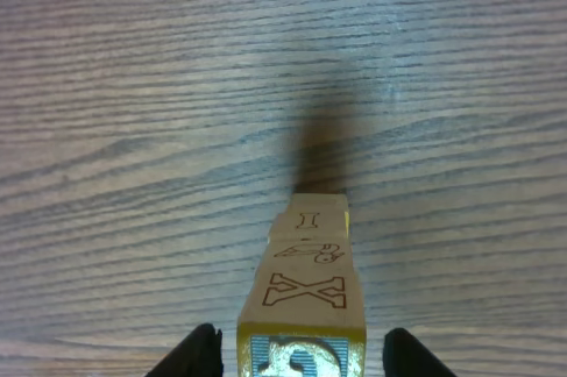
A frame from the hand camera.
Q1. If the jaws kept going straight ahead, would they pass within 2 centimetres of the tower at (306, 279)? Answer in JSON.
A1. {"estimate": true}

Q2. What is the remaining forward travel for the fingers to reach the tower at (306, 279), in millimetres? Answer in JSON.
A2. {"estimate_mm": 16}

